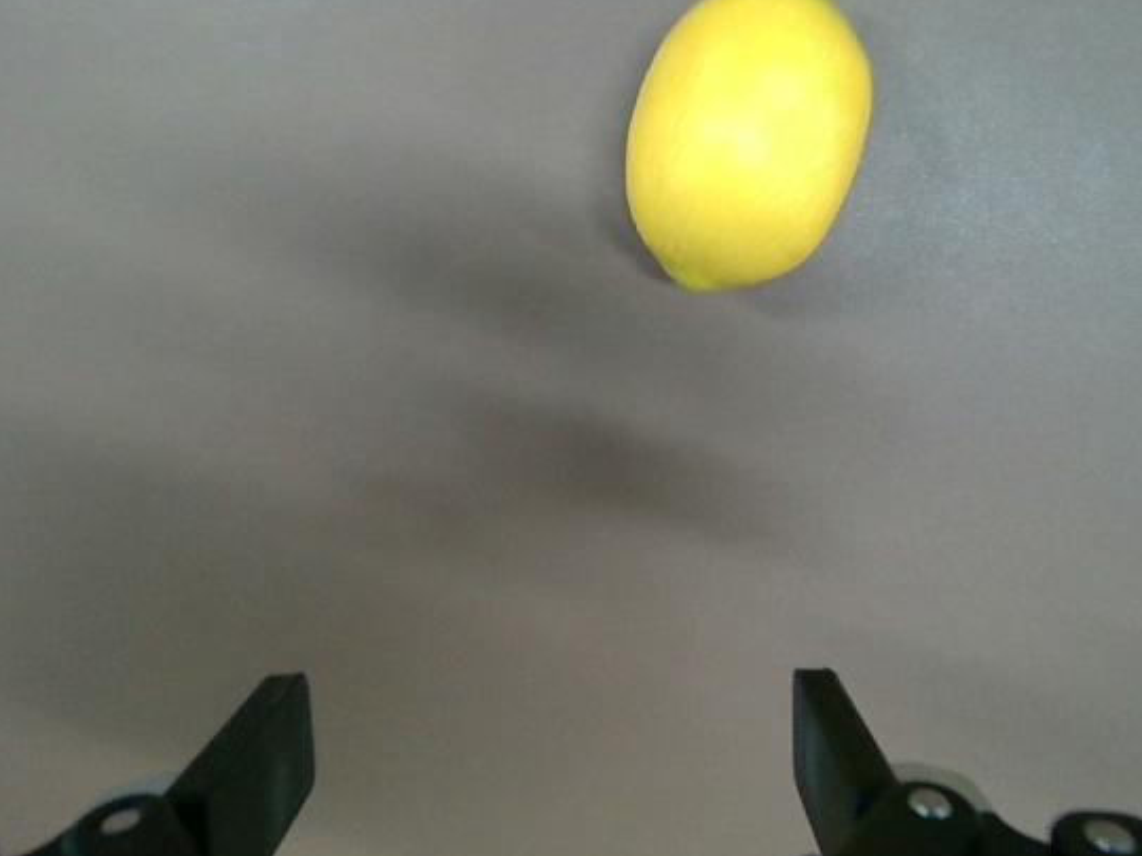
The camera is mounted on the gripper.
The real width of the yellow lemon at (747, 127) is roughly 6.8 cm.
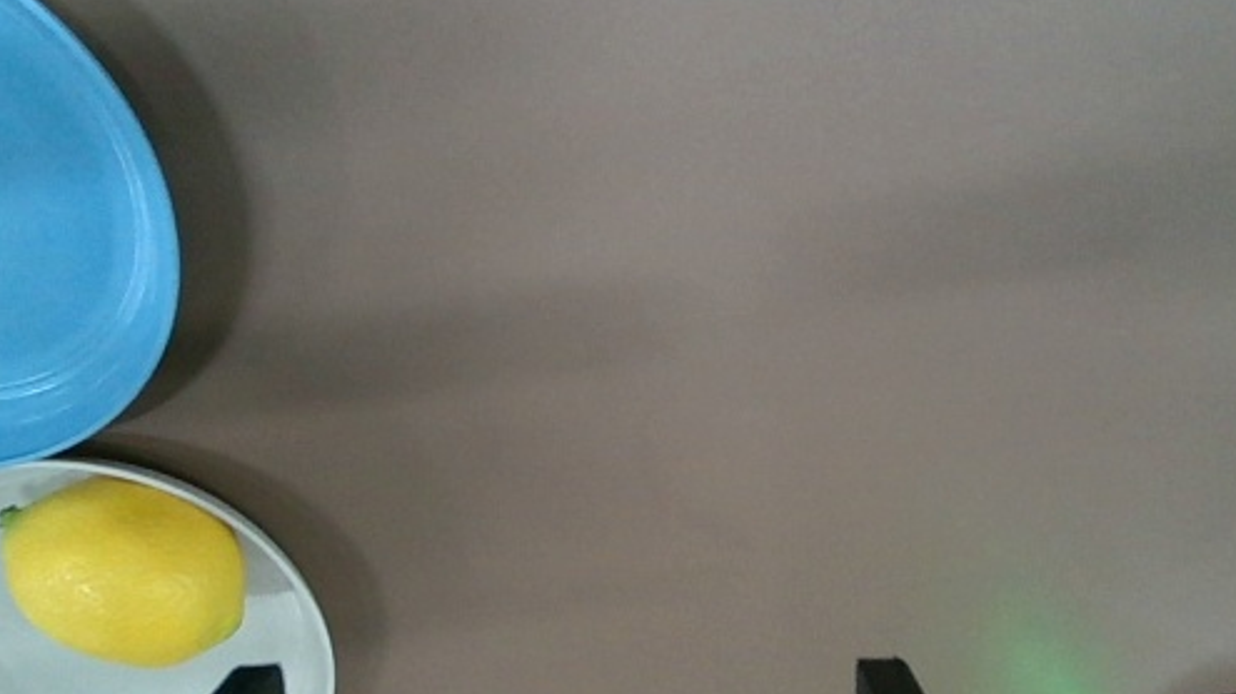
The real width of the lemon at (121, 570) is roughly 8.6 cm.
